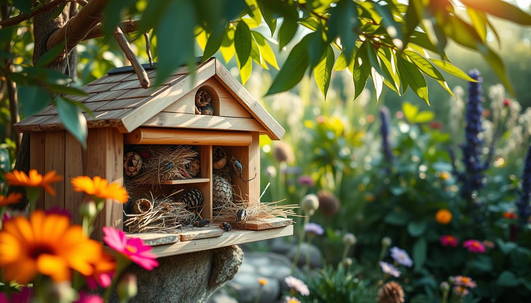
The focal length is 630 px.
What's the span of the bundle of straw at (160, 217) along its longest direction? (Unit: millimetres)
About 94 millimetres.
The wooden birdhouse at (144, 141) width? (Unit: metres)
About 0.330 metres.
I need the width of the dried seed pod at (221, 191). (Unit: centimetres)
About 2.9 centimetres.
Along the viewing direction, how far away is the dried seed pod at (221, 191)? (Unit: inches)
About 36.7 inches.
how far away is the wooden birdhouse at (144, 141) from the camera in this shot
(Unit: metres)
About 0.789 metres.
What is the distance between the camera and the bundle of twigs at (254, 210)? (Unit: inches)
About 35.6 inches.
